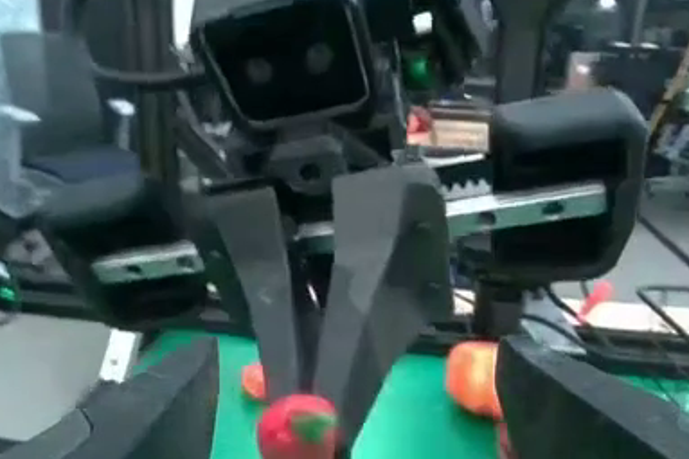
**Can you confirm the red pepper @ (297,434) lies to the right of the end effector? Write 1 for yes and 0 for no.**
0

